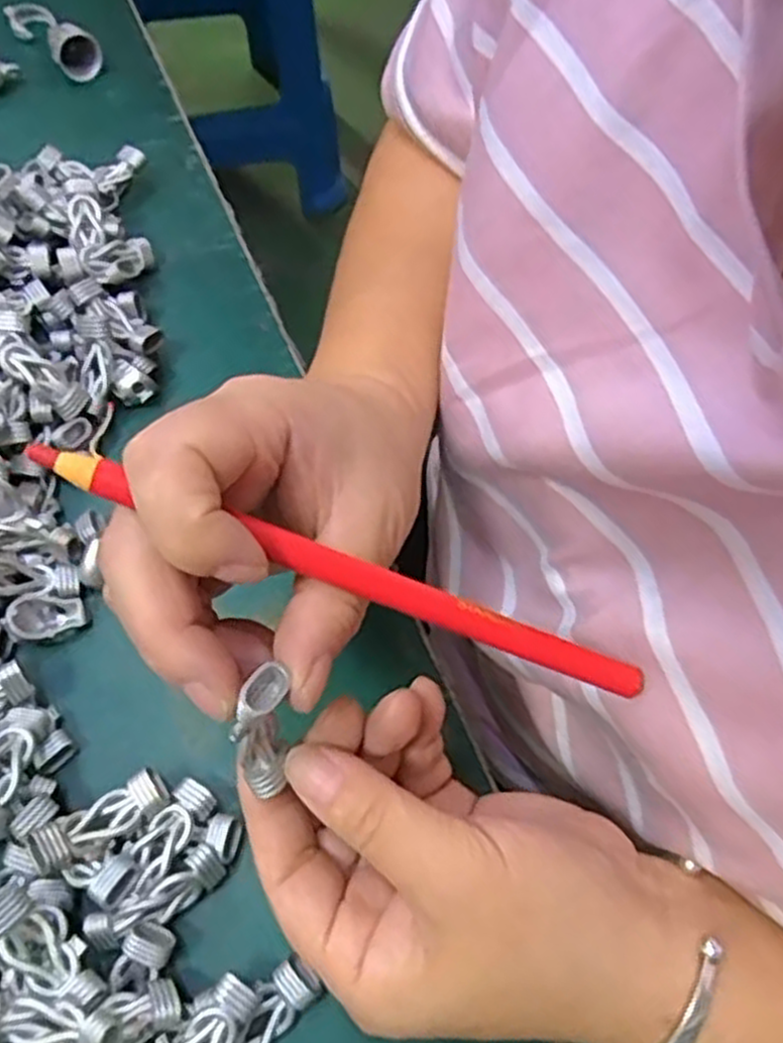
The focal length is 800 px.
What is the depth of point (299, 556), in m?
0.20
